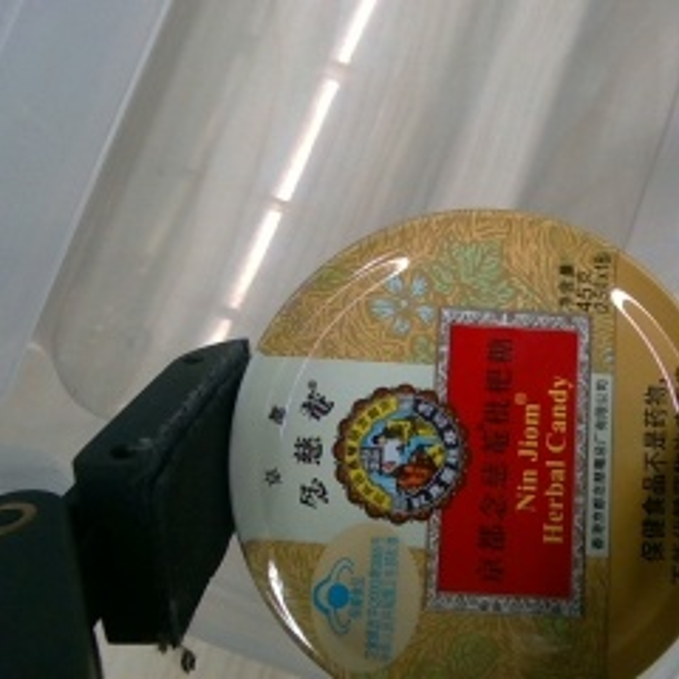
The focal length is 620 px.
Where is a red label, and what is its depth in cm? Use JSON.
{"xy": [513, 386], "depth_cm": 8.2}
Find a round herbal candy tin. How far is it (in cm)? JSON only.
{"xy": [482, 437], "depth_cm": 8.2}
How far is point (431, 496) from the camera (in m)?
0.081
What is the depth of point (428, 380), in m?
0.082
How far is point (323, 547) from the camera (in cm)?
8.1
